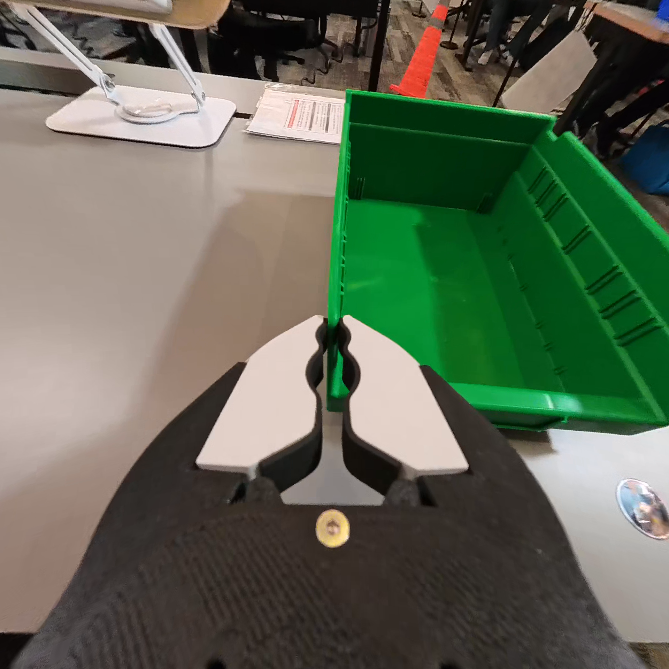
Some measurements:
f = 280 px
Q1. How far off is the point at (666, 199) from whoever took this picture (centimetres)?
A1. 192.1

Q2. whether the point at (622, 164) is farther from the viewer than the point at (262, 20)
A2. Yes.

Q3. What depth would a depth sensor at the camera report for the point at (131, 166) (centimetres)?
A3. 34.7

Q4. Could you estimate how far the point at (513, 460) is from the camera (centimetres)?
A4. 6.7

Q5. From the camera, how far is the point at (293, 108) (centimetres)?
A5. 48.5

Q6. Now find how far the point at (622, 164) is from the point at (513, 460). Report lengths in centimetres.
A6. 320.3

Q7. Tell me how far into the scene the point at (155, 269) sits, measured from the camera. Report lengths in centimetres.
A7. 26.0

